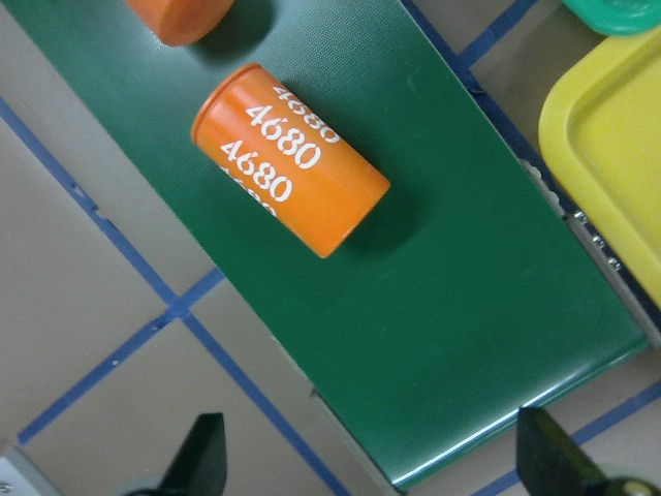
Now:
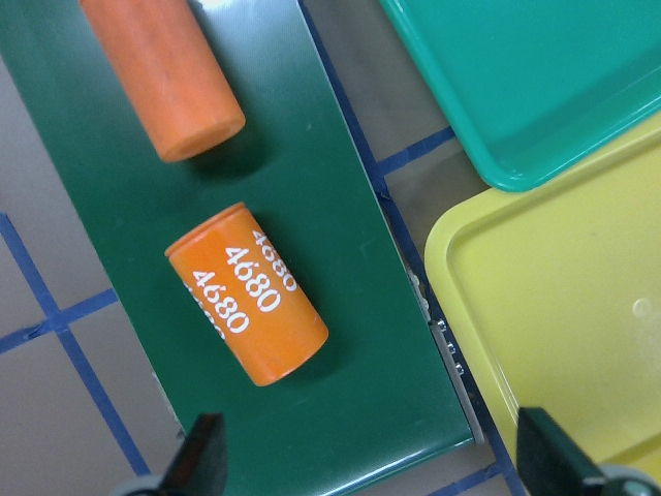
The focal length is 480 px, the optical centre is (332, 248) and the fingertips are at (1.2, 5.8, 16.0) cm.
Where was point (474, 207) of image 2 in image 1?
[591, 66]
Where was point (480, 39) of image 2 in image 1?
out of view
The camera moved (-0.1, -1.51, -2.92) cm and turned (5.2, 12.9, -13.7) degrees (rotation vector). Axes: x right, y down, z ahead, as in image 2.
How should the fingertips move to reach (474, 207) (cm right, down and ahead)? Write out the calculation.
Same point in image 1: (591, 66)
Lens distortion: small
Corrected for the turn = (591, 66) rotated by (-5.2, -12.9, 13.7) degrees = (487, 175)
Parallax in y = 175 − 207 = -32 px
Pixels from centre = 175 − 248 = -73 px
Depth = (focal length × move down − pixels from centre × move ahead) / parallax = (480 × (-1.51) − (-73) × (-2.92)) / (-32) = (-724.8 − 213.16) / (-32) = -937.96 / (-32) = 29.3 cm
Right of the camera = (x − centre x) × depth / focal length = (474 − 332) × 29.3 / 480 = 8.7 cm
Down from the camera = (y − centre y) × depth / focal length = (207 − 248) × 29.3 / 480 = -2.5 cm
From the fingertips = (right, down, depth) − fingertips = (8.7, -2.5, 29.3) − (1.2, 5.8, 16.0) = (7.5, -8.3, 13.3) cm
Is that point where the fingertips would close? no
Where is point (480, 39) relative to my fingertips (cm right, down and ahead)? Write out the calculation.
Same point in image 1: out of view, so can't triangulate
Depth by eye ≈ 31.5 cm
Right of the camera = (x − centre x) × depth / focal length = (480 − 332) × 31.5 / 480 = 9.7 cm
Down from the camera = (y − centre y) × depth / focal length = (39 − 248) × 31.5 / 480 = -13.7 cm
From the fingertips = (right, down, depth) − fingertips = (9.7, -13.7, 31.5) − (1.2, 5.8, 16.0) = (8.5, -19.5, 15.5) cm
Is that point where the fingertips would close? no
